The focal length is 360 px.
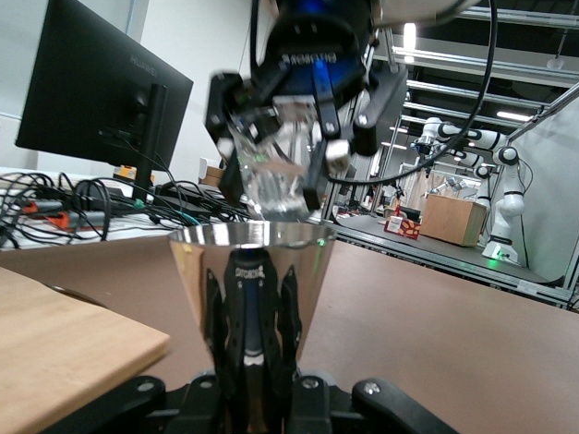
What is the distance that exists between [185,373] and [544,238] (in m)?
2.385

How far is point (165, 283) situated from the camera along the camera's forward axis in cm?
48.5

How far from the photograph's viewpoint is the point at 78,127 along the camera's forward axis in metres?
0.807

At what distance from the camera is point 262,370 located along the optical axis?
0.305 feet

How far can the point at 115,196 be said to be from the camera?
0.847 meters

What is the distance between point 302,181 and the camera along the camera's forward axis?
0.225 metres

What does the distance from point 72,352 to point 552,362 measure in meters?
0.663

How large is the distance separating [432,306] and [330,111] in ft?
2.032

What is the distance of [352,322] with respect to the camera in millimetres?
511

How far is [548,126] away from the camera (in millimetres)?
2615

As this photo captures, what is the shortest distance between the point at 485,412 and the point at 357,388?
0.332 meters

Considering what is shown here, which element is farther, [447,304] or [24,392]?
[447,304]

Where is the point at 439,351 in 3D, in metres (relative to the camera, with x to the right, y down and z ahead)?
(0.206, 0.185, 0.487)

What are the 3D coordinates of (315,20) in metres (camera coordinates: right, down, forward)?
(0.017, -0.131, 0.239)

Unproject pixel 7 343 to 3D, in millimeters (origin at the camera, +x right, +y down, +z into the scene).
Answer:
(-201, 90, 253)

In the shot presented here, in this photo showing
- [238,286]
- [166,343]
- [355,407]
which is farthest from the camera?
[166,343]

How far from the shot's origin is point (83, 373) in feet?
0.796

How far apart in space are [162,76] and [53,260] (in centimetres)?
74.2

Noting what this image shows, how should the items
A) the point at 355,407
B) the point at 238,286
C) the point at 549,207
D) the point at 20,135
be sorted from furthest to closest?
the point at 549,207 → the point at 20,135 → the point at 355,407 → the point at 238,286

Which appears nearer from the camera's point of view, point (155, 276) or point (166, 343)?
point (166, 343)

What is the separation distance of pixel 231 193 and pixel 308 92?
8.9 cm

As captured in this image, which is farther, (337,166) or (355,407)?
(337,166)

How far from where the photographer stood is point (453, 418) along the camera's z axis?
32.9cm
